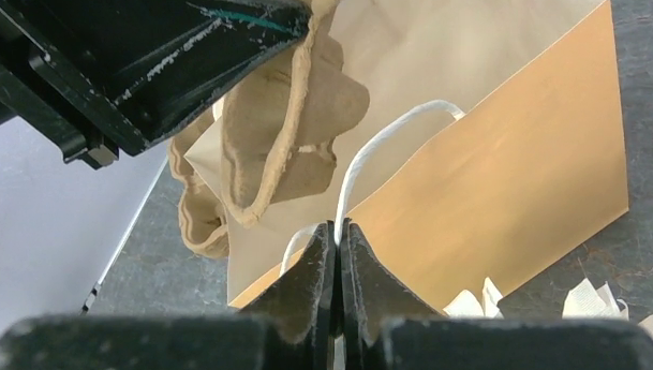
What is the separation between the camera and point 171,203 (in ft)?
2.38

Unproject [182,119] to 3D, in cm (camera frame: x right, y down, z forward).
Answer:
(-5.5, -2.5, 17.9)

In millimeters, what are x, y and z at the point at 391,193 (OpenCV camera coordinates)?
(33, 4, 229)

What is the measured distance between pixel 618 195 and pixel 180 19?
1.142 feet

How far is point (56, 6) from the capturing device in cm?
14.7

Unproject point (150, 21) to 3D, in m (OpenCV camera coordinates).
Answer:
(-0.060, -0.056, 0.160)

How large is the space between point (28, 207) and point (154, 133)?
0.67 meters

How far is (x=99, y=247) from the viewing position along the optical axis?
816mm

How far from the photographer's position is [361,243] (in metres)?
0.12

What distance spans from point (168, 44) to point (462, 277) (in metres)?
0.25

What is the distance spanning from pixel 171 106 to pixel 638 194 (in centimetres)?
38.4

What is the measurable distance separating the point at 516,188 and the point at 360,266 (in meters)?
0.21

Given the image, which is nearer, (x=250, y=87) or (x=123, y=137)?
(x=123, y=137)

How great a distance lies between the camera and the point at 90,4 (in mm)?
150

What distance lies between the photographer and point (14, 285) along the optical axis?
73.6 cm

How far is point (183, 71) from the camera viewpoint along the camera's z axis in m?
0.17

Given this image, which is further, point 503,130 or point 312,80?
point 503,130

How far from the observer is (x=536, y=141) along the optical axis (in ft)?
0.84

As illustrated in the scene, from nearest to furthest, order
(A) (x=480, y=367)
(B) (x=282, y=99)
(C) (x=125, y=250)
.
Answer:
(A) (x=480, y=367) < (B) (x=282, y=99) < (C) (x=125, y=250)

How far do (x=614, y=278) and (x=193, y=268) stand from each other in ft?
1.65

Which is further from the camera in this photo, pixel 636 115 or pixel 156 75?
pixel 636 115

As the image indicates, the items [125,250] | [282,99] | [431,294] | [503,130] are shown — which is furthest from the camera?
[125,250]

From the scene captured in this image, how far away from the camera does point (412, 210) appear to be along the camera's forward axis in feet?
0.81
